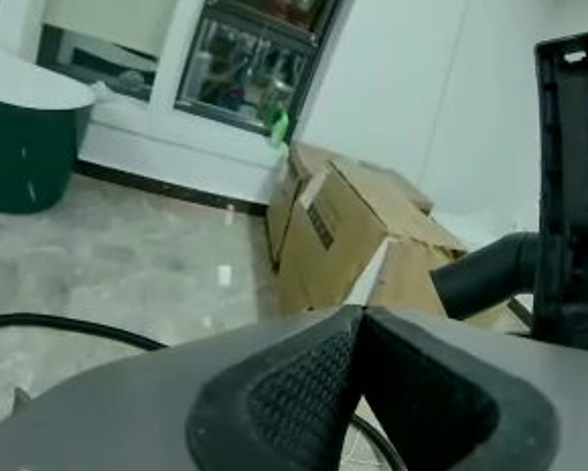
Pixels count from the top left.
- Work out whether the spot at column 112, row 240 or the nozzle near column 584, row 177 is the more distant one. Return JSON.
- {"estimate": "spot at column 112, row 240"}
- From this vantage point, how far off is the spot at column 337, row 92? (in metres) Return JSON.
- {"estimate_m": 1.565}
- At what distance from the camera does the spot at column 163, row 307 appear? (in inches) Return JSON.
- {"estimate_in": 46.7}
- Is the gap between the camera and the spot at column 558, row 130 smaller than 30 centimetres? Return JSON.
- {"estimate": true}
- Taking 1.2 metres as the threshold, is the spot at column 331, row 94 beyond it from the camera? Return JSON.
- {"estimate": true}
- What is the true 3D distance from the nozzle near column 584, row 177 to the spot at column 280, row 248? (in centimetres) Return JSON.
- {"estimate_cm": 135.1}
